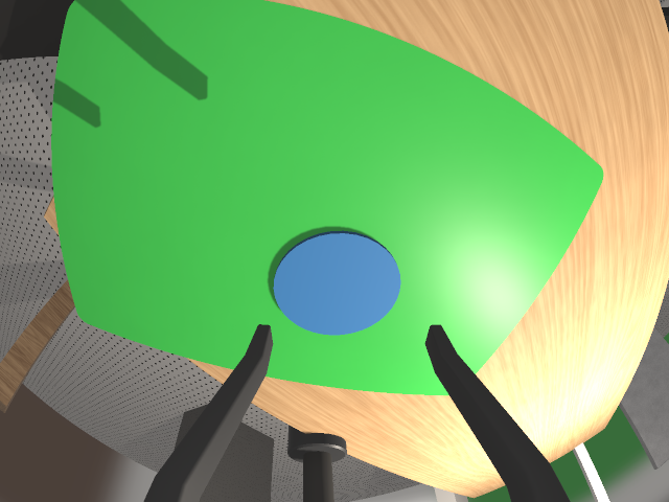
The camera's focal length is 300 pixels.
the coaster at pixel 337,282/the surface at 247,477 closer to camera: coaster at pixel 337,282
viewer distance to the surface at 304,10 (inches): 5
closer to camera (the surface at 29,338 vs the surface at 340,29): surface at 340,29
